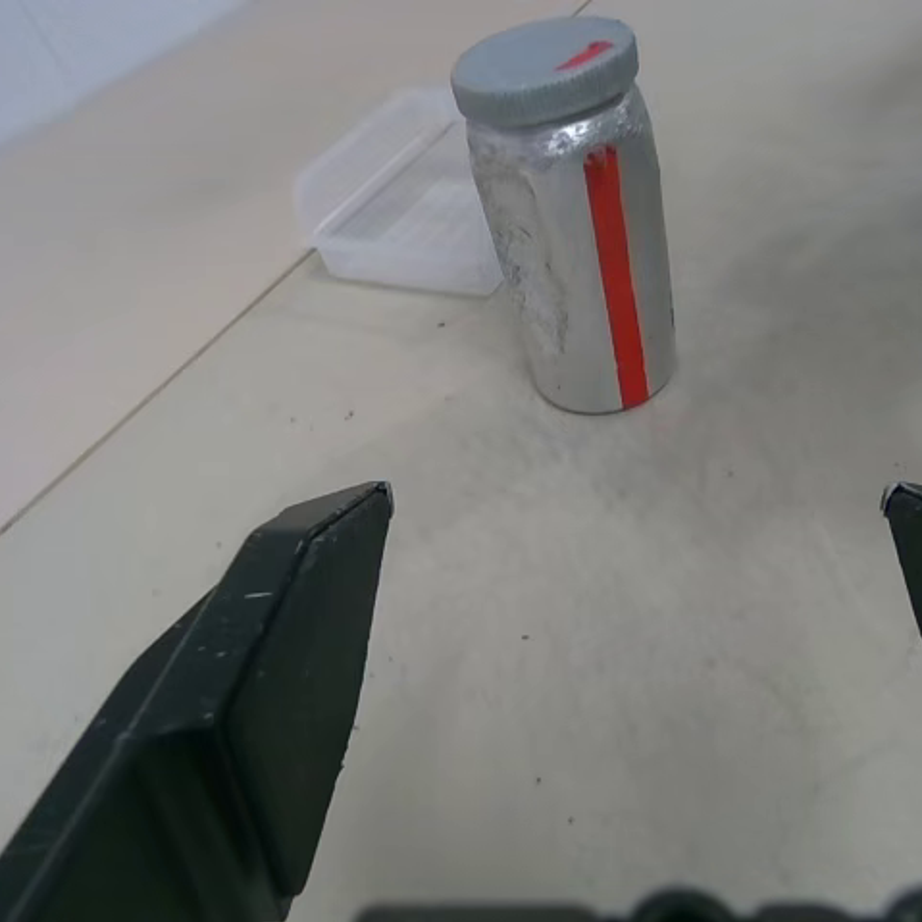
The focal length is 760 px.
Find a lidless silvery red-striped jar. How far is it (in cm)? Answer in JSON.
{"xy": [549, 97], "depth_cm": 17.6}
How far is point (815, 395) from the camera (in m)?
0.244
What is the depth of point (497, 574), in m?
0.220
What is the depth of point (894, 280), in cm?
27.4
